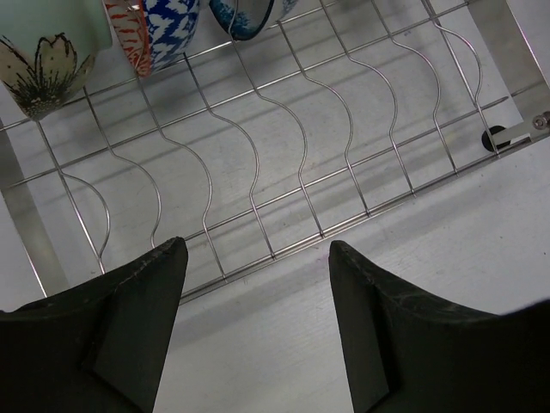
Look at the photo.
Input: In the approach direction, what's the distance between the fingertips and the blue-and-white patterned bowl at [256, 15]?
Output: 16.0 cm
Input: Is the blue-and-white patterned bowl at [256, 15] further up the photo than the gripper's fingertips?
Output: yes
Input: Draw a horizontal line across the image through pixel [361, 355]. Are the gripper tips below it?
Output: no
